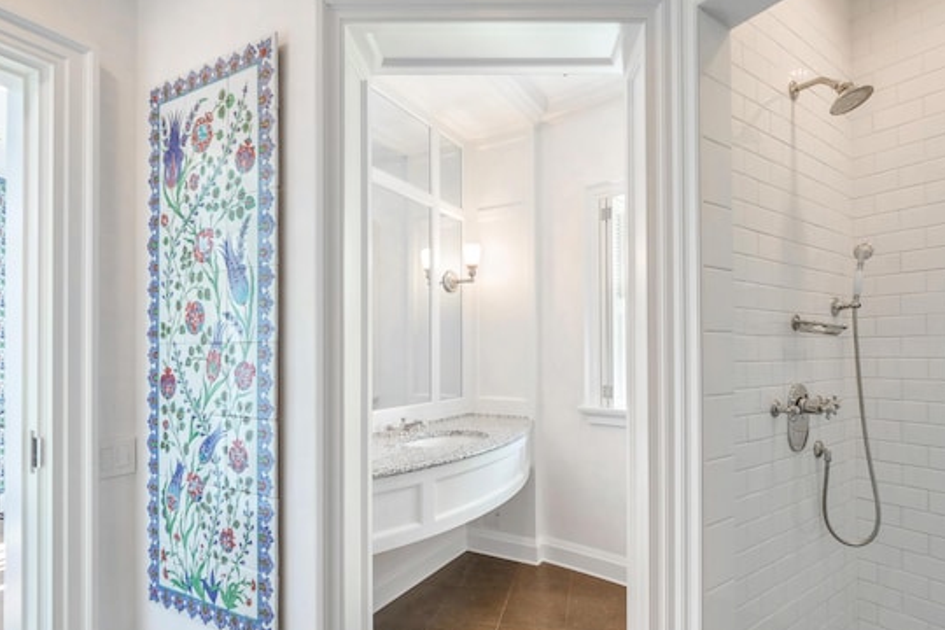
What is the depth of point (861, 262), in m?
1.76
